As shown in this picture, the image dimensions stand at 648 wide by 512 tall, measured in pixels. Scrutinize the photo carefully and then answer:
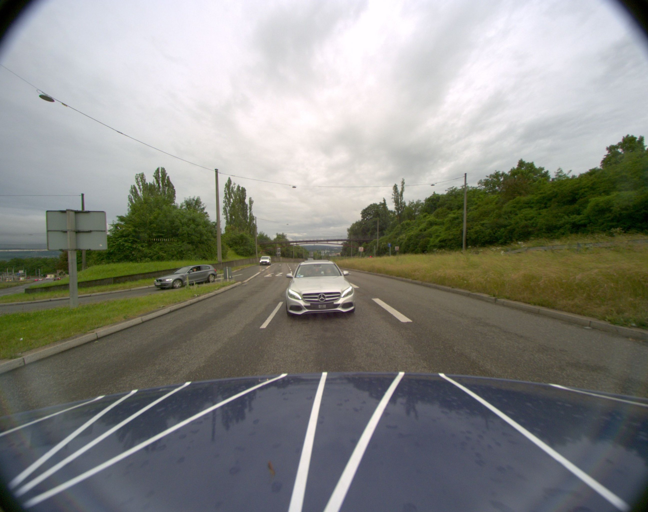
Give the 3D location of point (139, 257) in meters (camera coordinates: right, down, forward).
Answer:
(-20.48, -0.15, 25.08)

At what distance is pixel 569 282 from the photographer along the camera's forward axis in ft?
18.8

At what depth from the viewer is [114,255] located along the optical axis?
24.8 m

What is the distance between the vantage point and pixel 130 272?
1970cm

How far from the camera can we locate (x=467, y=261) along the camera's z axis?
35.7ft

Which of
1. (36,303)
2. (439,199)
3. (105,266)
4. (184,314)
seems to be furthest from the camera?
(439,199)

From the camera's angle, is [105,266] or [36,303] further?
[105,266]

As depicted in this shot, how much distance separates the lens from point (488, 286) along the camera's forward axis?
7.97 meters

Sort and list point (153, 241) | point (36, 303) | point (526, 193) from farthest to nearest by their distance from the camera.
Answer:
point (526, 193) > point (153, 241) > point (36, 303)

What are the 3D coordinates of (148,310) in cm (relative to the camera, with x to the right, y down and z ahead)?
(-567, 166, 732)

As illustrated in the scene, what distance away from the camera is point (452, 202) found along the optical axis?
163 ft

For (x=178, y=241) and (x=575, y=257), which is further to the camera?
(x=178, y=241)

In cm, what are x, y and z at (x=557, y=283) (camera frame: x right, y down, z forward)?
(600, 64, 589)

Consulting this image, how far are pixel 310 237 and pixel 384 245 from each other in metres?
28.7

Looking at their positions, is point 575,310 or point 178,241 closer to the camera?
point 575,310

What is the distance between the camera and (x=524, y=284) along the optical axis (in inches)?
264

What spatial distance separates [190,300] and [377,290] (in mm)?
7977

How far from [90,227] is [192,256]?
20605 mm

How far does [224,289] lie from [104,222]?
5.44 metres

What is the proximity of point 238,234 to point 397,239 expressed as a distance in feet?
121

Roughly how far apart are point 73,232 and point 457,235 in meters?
40.1

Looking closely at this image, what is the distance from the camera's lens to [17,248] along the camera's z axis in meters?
49.5

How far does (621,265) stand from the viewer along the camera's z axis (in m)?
5.42
